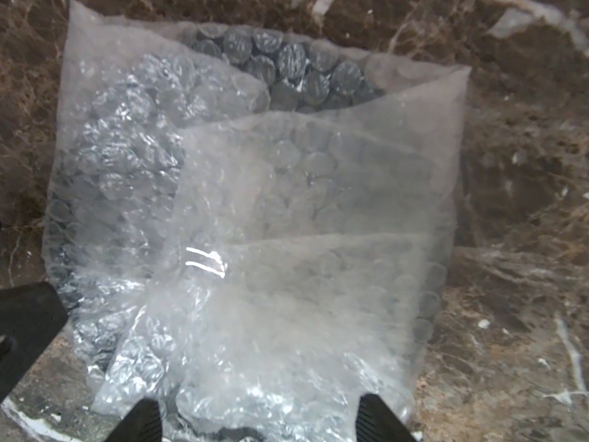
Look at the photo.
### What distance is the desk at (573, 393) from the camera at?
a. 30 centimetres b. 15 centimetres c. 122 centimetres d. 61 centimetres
b. 15 centimetres

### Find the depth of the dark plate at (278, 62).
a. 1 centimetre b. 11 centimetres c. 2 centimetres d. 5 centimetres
b. 11 centimetres

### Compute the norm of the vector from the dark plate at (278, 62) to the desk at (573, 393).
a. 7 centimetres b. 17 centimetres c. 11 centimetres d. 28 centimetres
b. 17 centimetres

